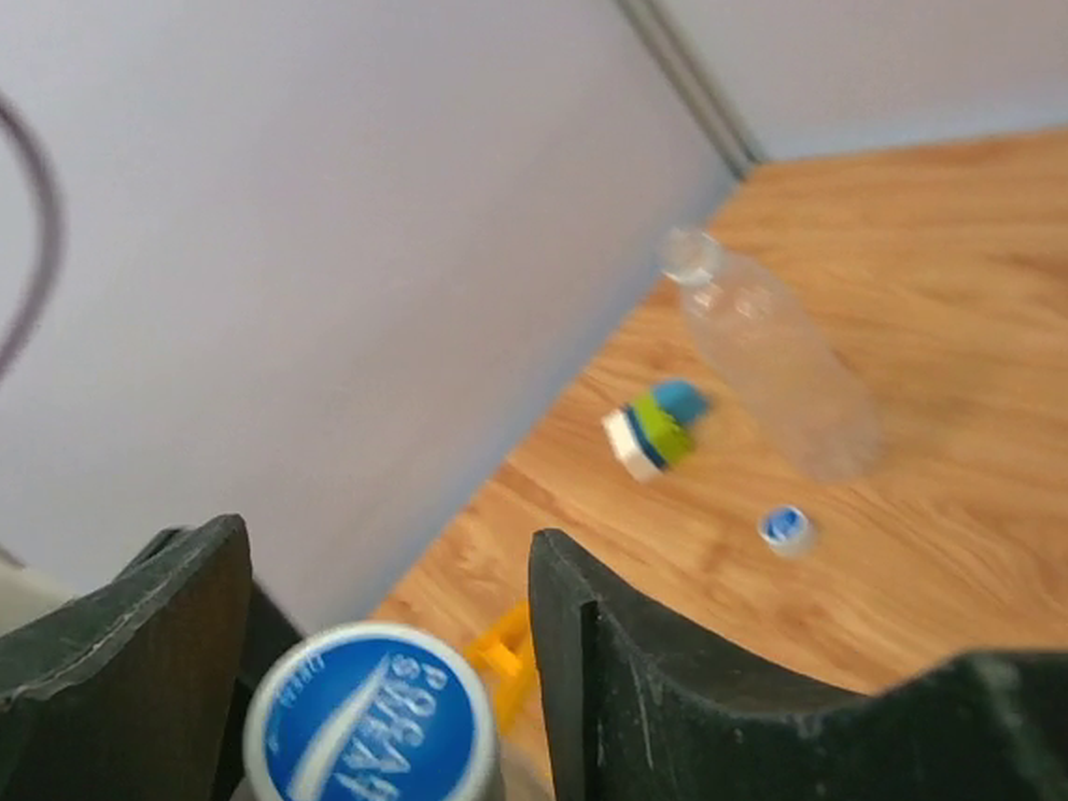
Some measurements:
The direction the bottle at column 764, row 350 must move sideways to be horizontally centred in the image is left.
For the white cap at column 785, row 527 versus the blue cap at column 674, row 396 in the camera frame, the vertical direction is down.
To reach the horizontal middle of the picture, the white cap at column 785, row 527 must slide left.
